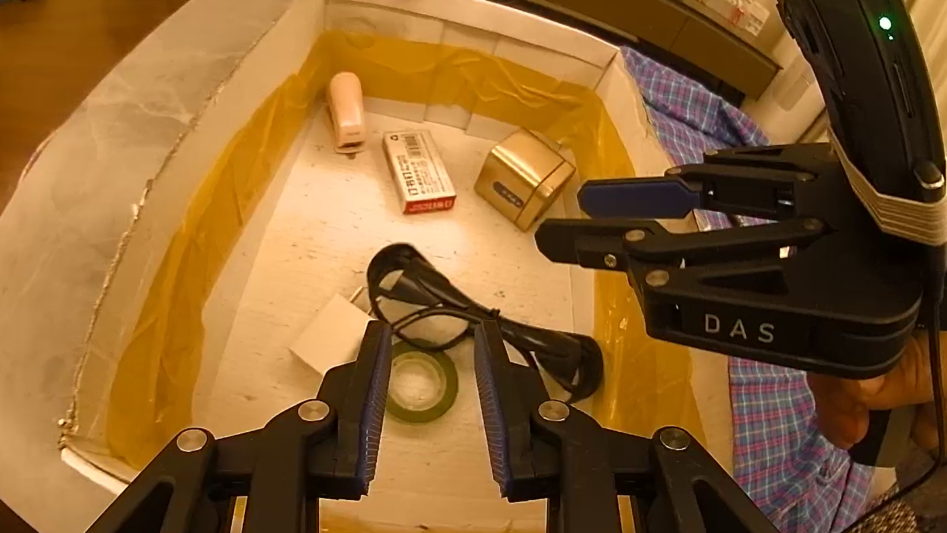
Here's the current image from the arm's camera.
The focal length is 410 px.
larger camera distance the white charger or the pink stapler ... the pink stapler
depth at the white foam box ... 30.1 cm
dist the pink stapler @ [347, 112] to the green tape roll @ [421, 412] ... 20.6 cm
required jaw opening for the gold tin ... 5.7 cm
